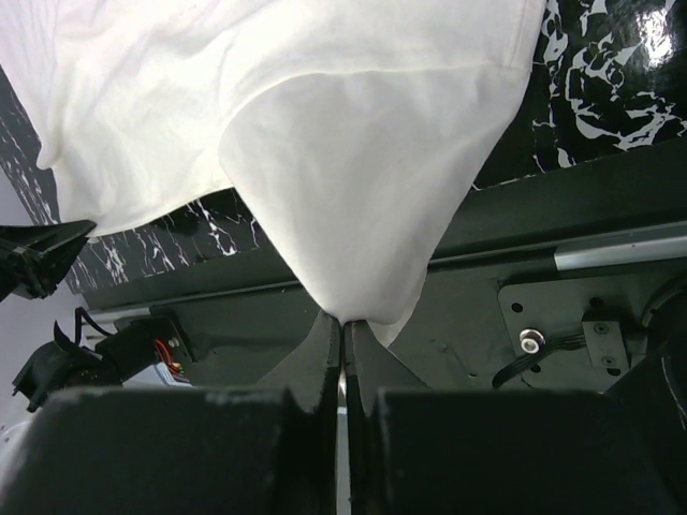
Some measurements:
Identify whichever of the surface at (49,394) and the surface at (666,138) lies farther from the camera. The surface at (49,394).
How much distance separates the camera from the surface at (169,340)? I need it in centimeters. Approximately 54.2 cm.
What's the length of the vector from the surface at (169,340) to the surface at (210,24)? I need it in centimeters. Approximately 39.3 cm.
